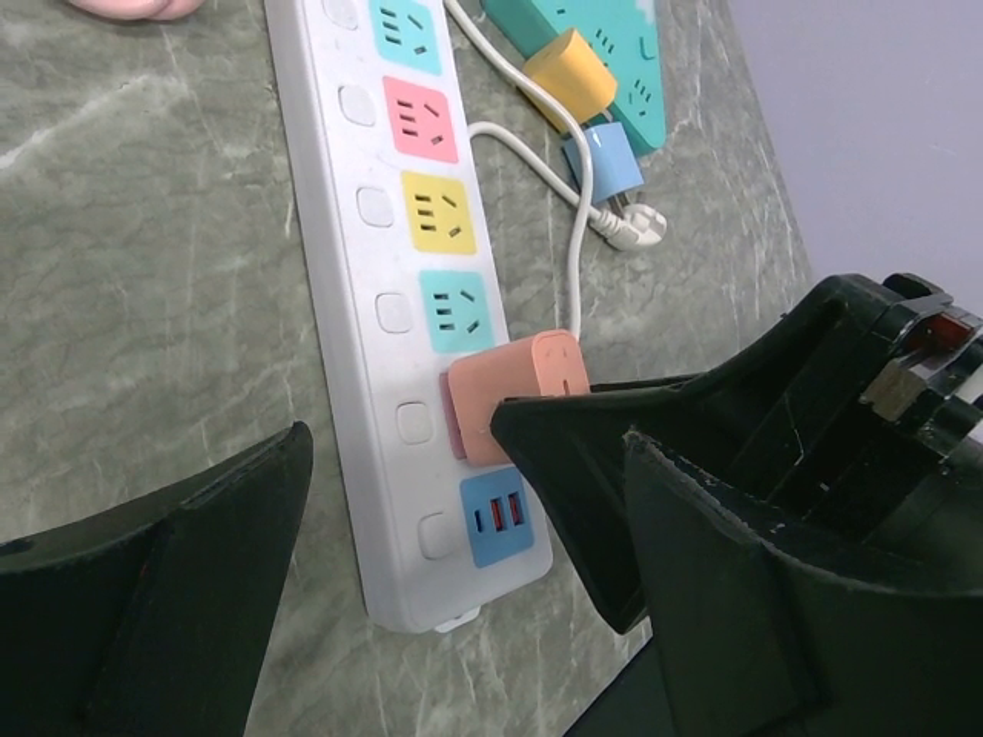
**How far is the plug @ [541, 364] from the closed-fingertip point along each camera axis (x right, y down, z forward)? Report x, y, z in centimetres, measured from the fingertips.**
(2.3, -2.0, 4.8)

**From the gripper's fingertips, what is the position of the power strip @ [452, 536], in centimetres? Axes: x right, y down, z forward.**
(-0.8, 4.3, 7.2)

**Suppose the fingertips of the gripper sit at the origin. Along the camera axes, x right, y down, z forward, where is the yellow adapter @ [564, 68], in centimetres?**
(4.8, -18.9, 18.8)

